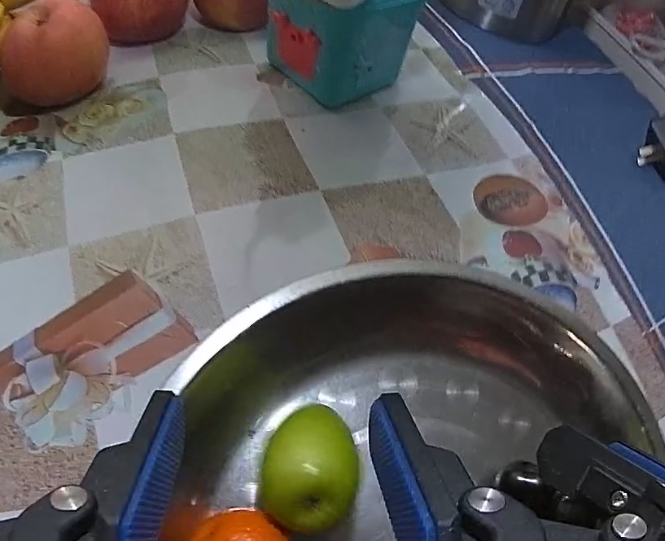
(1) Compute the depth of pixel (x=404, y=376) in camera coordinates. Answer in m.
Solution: Somewhere near 0.217 m.
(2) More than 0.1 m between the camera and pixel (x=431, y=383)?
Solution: yes
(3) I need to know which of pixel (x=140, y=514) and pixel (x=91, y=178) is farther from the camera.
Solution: Looks like pixel (x=91, y=178).
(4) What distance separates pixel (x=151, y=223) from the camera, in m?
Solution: The depth is 0.236 m.
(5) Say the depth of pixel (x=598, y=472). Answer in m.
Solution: It's roughly 0.120 m from the lens.
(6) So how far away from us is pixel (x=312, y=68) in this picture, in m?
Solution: 0.283 m.
